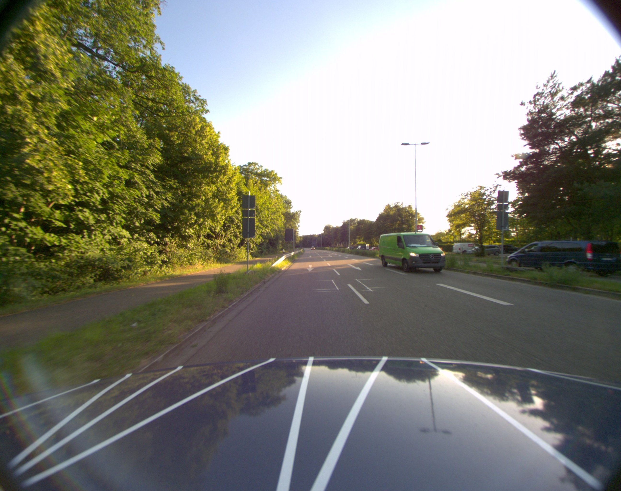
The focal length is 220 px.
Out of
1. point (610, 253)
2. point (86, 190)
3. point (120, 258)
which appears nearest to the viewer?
point (86, 190)

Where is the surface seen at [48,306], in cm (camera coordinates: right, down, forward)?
(-689, 154, 572)

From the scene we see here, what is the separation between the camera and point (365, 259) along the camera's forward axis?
2631 centimetres

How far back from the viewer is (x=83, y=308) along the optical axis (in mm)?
5771

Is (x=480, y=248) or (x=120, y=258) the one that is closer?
(x=120, y=258)

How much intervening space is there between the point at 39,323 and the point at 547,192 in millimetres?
25063

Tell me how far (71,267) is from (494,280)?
16.2 meters

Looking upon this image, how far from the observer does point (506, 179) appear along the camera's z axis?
17.9 metres

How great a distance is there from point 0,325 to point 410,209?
5677 centimetres

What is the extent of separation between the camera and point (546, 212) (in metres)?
16.8

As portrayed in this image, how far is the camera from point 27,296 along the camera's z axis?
20.5 feet

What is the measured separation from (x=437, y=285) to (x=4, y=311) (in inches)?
525

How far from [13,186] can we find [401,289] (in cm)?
1092

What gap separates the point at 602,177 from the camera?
601 inches

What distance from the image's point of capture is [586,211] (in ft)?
56.1

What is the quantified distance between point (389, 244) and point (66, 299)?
1511 centimetres

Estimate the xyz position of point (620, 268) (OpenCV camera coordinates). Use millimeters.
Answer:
(14269, 935, 10072)

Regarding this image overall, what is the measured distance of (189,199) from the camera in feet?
41.7

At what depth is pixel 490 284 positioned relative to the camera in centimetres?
886

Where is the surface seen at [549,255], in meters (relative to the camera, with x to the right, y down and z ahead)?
(13.72, 0.44, 12.61)

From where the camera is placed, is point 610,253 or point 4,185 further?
point 610,253

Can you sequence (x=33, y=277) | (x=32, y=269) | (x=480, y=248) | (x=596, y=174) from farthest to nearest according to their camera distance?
(x=480, y=248) > (x=596, y=174) > (x=33, y=277) > (x=32, y=269)
